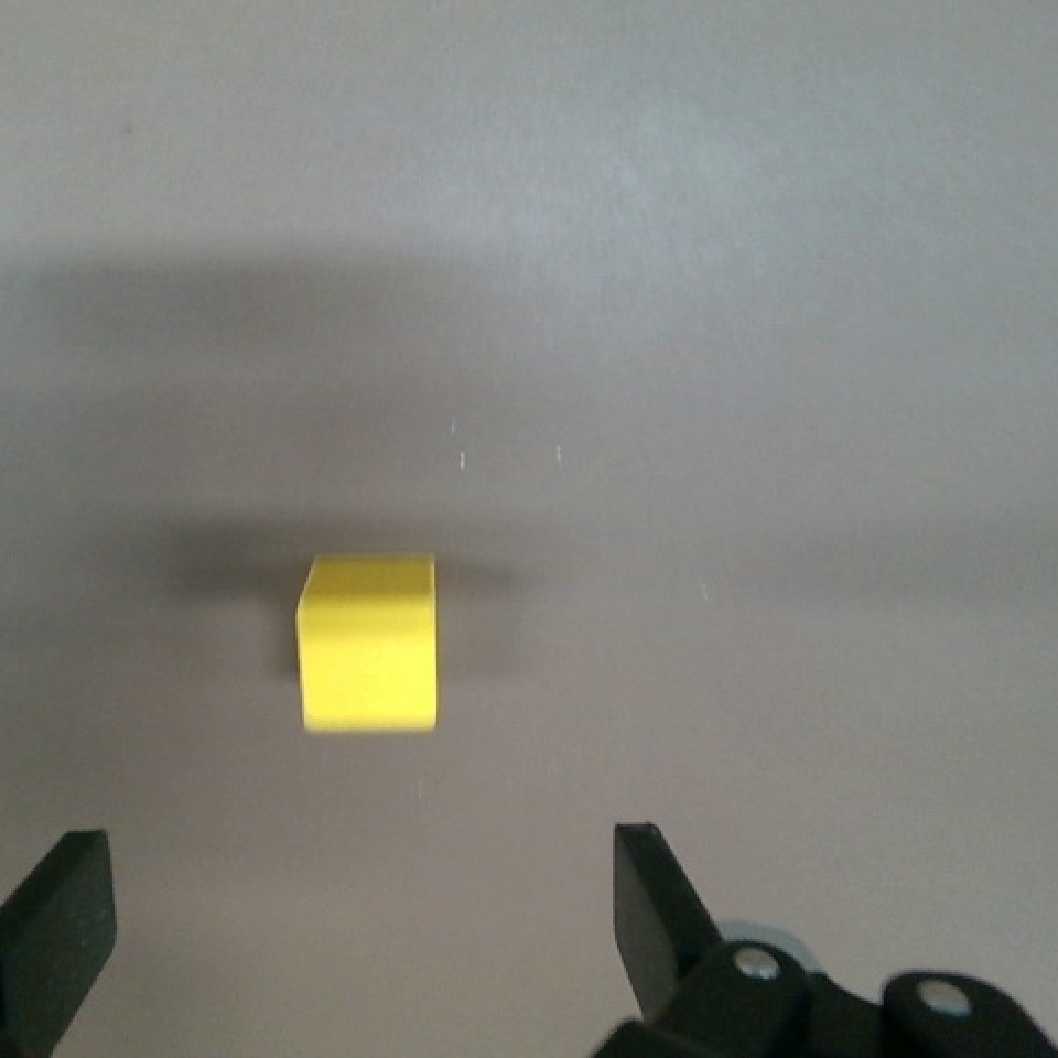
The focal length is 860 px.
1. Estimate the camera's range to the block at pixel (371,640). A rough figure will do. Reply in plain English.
The depth is 12 in.
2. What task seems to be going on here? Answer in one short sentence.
A gripper seems to be getting ready to pick up a yellow block.
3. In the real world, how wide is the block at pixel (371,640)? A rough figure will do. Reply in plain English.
Approximately 2 in.
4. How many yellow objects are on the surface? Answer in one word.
One
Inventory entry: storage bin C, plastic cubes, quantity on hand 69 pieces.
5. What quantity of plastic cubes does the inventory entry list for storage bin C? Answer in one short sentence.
The entry lists 69 pieces.
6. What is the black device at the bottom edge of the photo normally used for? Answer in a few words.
Gripping and holding objects
